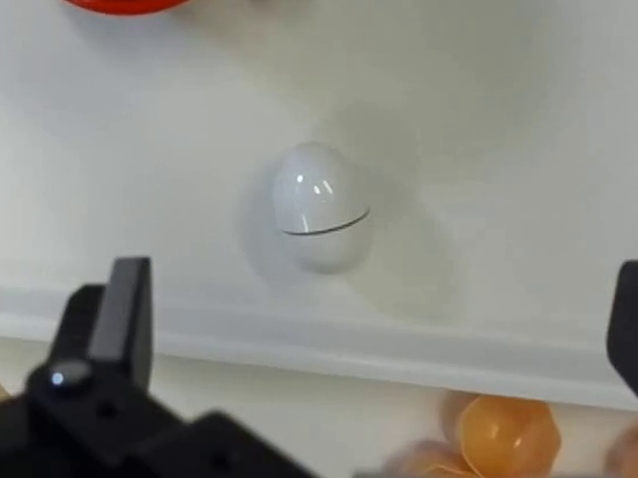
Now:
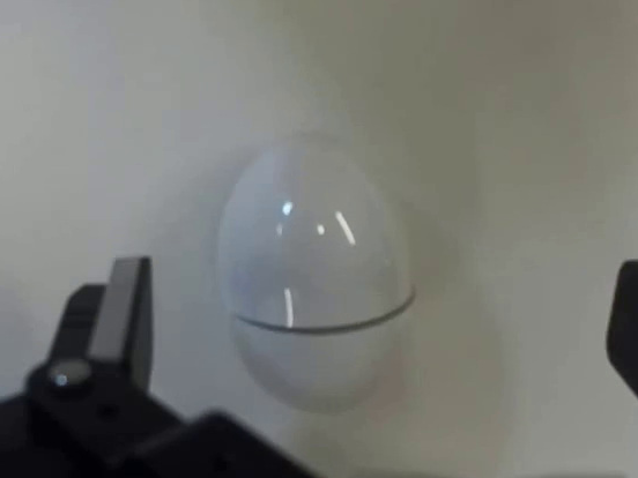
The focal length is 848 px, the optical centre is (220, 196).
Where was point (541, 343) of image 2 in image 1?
[460, 235]
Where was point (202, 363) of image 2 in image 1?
[281, 259]
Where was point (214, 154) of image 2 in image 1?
[272, 155]
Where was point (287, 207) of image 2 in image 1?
[303, 177]
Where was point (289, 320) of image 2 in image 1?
[309, 230]
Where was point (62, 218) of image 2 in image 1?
[204, 193]
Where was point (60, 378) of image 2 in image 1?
on the gripper
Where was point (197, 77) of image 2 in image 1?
[259, 119]
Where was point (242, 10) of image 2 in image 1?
[276, 85]
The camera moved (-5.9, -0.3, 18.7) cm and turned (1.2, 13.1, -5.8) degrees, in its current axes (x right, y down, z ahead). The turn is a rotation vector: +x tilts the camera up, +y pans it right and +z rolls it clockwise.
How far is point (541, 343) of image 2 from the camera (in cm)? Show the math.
Same point in image 1: (460, 235)
Lens distortion: small
Corrected for the turn = (460, 235) rotated by (-1.2, -13.1, 5.8) degrees = (255, 265)
Shift in x = 255 − 541 = -286 px
Pixels from centre = 255 − 220 = 35 px
Depth = (focal length × move right − pixels from centre × move ahead) / shift = (848 × (-5.9) − 35 × 18.7) / (-286) = (-5003.2 − 654.5) / (-286) = -5657.7 / (-286) = 19.8 cm
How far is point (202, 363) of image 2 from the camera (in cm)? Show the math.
Same point in image 1: (281, 259)
Lens distortion: small
Corrected for the turn = (281, 259) rotated by (-1.2, -13.1, 5.8) degrees = (78, 274)
Shift in x = 78 − 202 = -124 px
Pixels from centre = 78 − 220 = -142 px
Depth = (focal length × move right − pixels from centre × move ahead) / shift = (848 × (-5.9) − (-142) × 18.7) / (-124) = (-5003.2 − (-2655.4)) / (-124) = -2347.8 / (-124) = 18.9 cm
